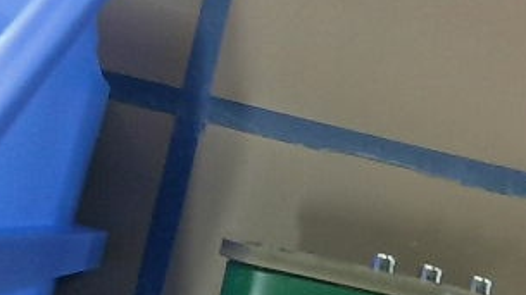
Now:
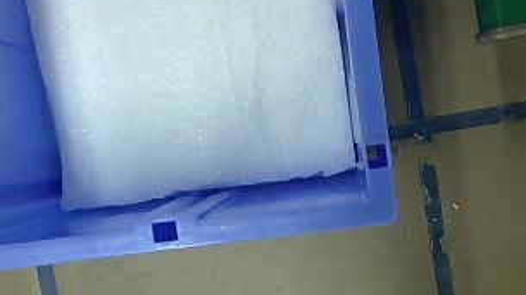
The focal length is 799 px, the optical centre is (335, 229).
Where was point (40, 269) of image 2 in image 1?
out of view
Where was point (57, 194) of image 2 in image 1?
out of view
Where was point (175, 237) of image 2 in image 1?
out of view
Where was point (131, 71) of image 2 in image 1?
out of view
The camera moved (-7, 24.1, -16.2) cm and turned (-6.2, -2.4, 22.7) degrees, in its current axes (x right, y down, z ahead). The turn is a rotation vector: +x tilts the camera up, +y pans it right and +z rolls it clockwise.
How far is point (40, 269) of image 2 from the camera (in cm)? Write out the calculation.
Match in image 1: out of view, so can't triangulate
Depth by eye ≈ 48.8 cm
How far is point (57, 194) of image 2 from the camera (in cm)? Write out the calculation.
Match in image 1: out of view, so can't triangulate
Depth by eye ≈ 46.4 cm
